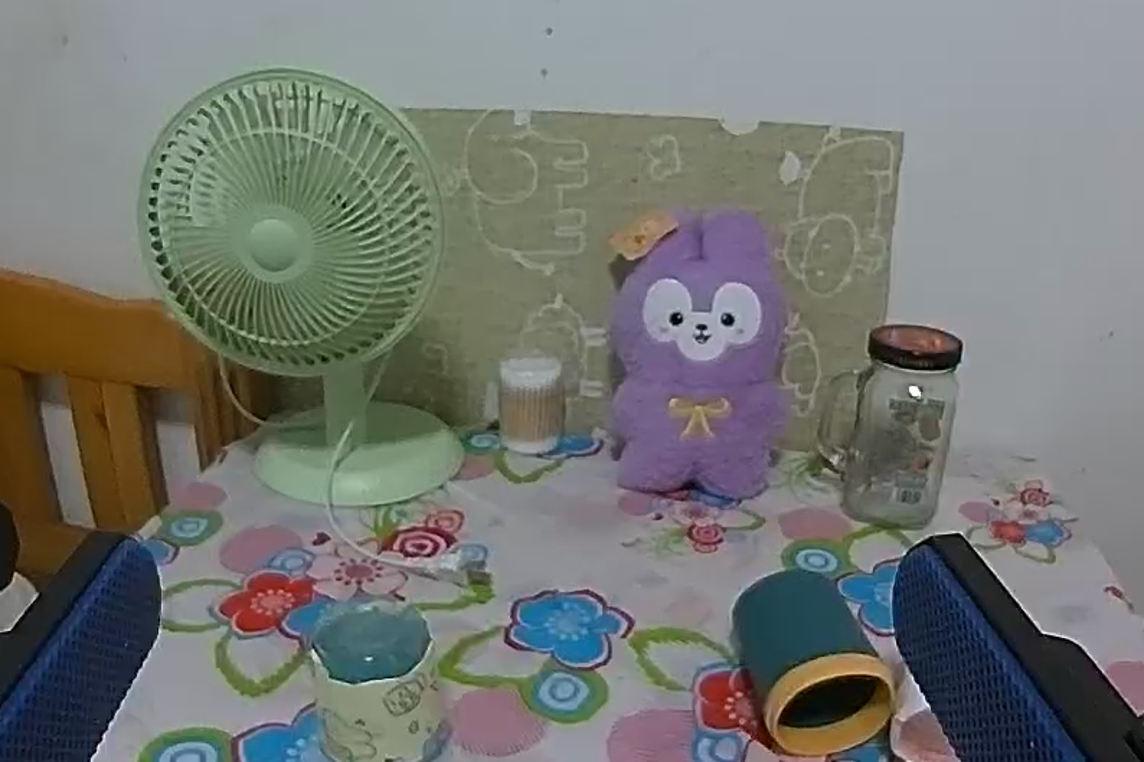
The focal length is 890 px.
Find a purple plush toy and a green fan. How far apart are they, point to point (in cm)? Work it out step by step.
Purple plush toy: pixel (695, 311), depth: about 66.5 cm
Green fan: pixel (287, 195), depth: about 55.6 cm
Offset across the image: about 29.2 cm
Depth offset = 66.5 - 55.6 = 10.9 cm
Total distance = sqrt(offset across the image^2 + depth offset^2) = sqrt(29.2^2 + 10.9^2) = 31.2 cm
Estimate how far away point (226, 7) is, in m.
0.75
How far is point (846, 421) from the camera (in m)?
0.73
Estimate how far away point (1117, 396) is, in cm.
68.3
